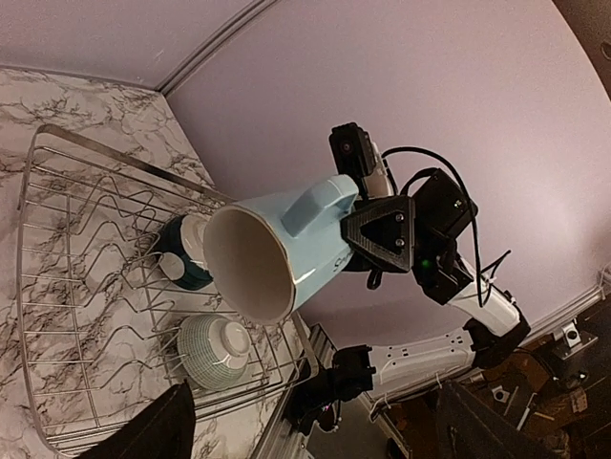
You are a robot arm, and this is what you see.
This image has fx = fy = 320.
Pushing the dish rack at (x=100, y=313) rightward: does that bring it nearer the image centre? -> yes
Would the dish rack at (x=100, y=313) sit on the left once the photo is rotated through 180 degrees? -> no
